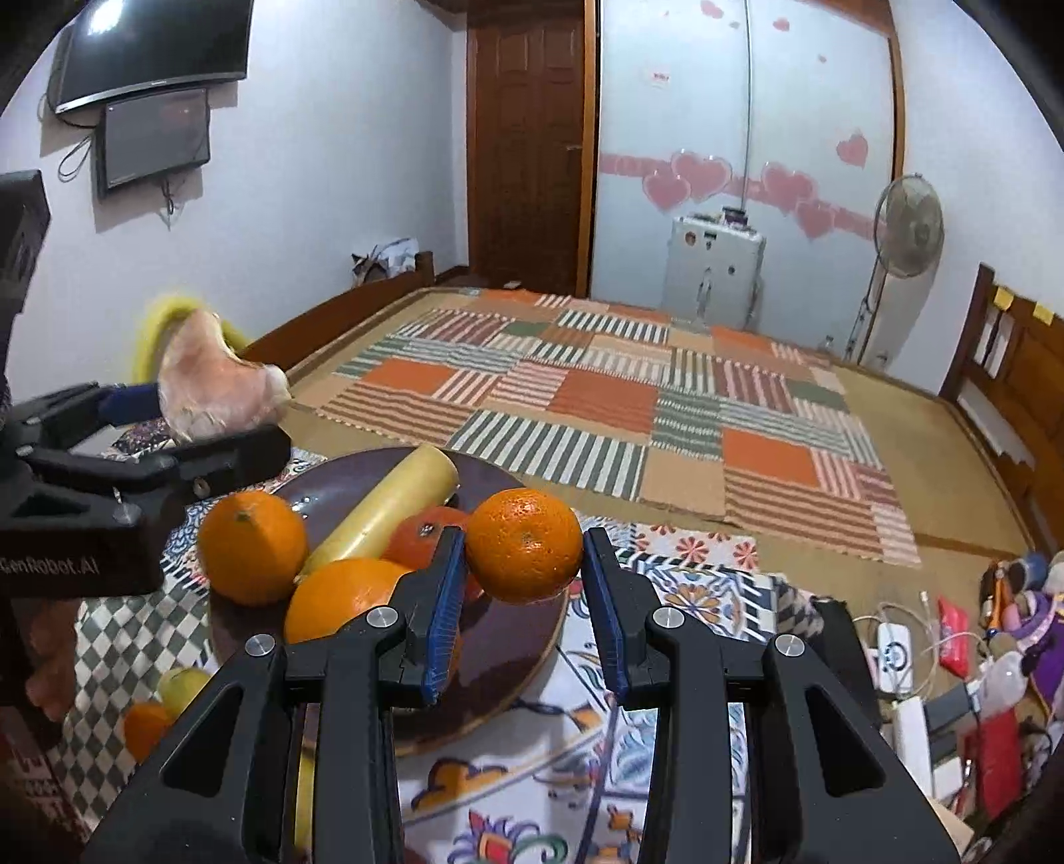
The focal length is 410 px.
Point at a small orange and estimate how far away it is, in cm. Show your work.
Pixel: (525, 544)
Edge pixels: (465, 548), (582, 543)
Size in the image = √((582 − 465)² + (548 − 543)²) = 117 px
Real size ≈ 3.2 cm
Depth = focal length × real size ÷ size in the image = 410 × 3.2 ÷ 117 = 11.2 cm
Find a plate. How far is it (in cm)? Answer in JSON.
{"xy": [492, 638], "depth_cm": 16.8}
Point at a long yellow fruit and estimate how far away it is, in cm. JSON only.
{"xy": [386, 508], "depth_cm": 19.7}
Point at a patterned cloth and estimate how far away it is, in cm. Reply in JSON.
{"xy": [532, 783], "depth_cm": 12.5}
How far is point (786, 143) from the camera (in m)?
1.155
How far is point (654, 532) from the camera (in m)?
0.478
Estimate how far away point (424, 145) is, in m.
1.917
